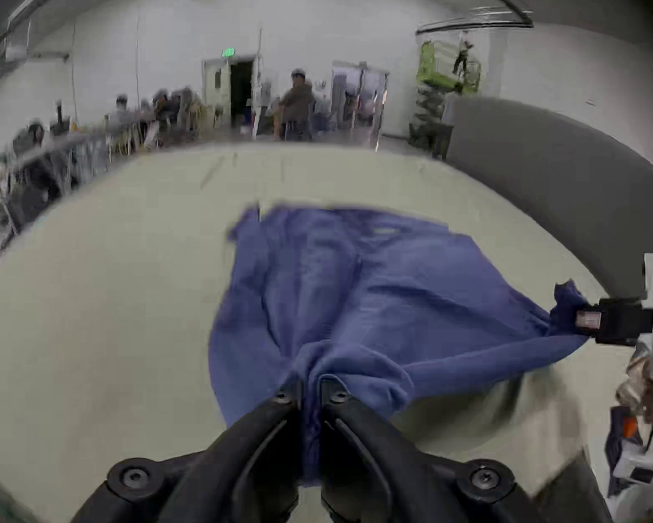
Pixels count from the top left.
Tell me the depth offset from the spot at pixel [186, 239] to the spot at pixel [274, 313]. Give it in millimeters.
-115
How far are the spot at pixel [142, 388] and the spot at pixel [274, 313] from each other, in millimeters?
164
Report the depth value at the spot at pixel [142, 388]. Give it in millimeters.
163
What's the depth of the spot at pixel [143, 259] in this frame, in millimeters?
310
